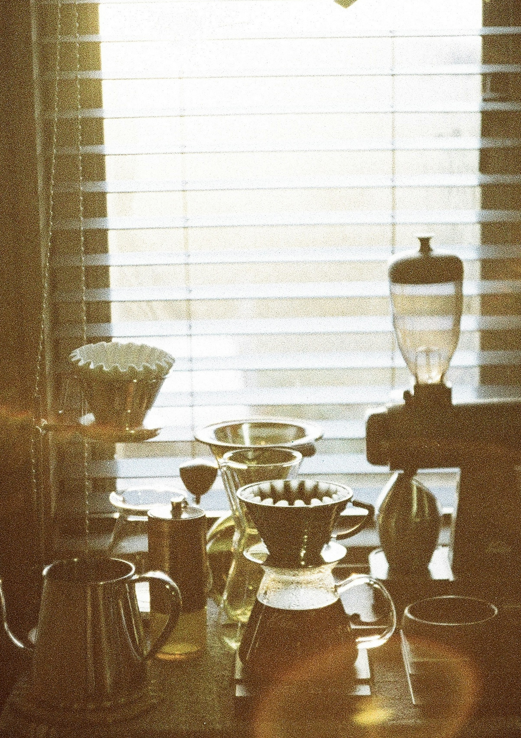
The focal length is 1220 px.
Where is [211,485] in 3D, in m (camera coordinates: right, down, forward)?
(-0.08, 0.18, 1.87)

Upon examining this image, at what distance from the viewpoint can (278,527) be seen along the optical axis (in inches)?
62.2

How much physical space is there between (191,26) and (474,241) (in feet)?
2.13

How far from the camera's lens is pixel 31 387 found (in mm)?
2146

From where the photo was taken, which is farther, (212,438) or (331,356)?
(331,356)

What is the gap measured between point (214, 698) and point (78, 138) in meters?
1.00

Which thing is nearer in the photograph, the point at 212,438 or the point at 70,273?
the point at 212,438

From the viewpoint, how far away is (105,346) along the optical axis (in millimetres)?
1822

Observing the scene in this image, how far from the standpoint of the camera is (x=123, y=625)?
1.59 metres

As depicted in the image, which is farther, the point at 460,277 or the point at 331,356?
the point at 331,356

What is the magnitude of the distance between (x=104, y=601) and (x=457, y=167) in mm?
1114

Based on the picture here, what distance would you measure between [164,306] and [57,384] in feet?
0.80

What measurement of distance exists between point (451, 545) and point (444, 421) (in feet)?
0.70

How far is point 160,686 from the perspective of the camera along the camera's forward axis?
1678 millimetres

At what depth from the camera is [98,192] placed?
2203 mm

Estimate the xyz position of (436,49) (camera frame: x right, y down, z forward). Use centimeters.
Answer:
(32, -58, 219)

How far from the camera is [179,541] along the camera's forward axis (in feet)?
5.90

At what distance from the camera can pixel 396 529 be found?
1.92 meters

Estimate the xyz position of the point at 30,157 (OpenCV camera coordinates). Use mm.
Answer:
(-392, -363, 2091)

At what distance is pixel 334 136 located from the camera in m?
2.23

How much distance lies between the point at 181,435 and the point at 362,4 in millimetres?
838
